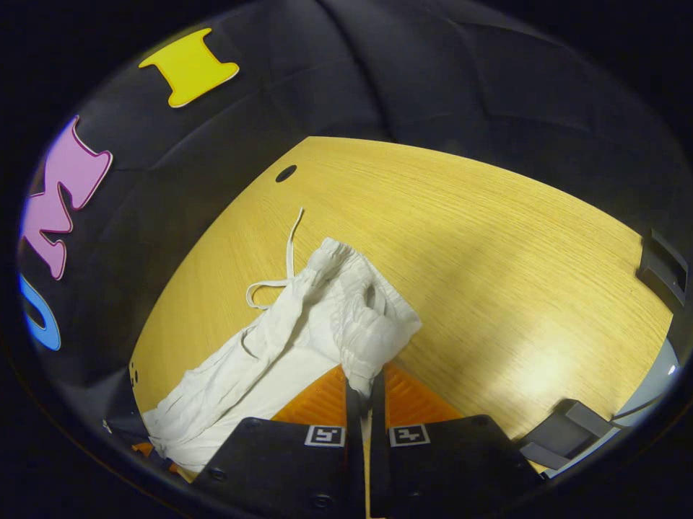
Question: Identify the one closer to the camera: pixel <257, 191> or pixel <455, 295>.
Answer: Pixel <455, 295>.

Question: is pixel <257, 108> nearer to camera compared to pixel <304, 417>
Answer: No.

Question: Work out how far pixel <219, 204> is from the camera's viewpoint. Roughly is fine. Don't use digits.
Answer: Forty-nine centimetres.

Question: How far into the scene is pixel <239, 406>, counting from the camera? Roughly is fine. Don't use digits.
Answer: Eighteen centimetres.

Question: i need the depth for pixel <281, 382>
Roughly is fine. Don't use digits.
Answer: Eighteen centimetres.

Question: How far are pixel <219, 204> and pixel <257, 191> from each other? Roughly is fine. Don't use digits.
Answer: Eleven centimetres.

